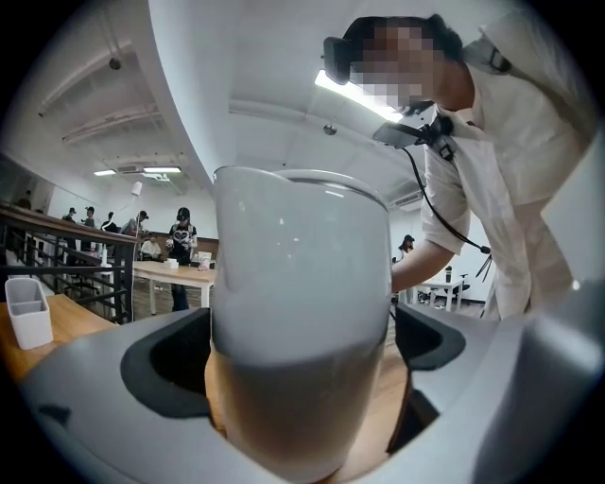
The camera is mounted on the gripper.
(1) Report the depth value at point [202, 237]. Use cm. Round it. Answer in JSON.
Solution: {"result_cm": 396}
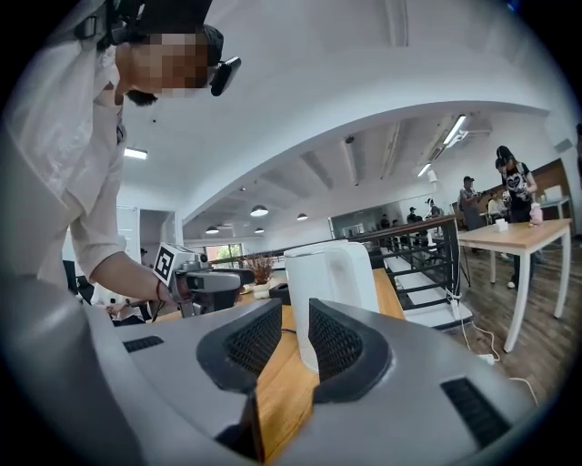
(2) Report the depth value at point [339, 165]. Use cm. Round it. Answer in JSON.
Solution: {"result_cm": 471}
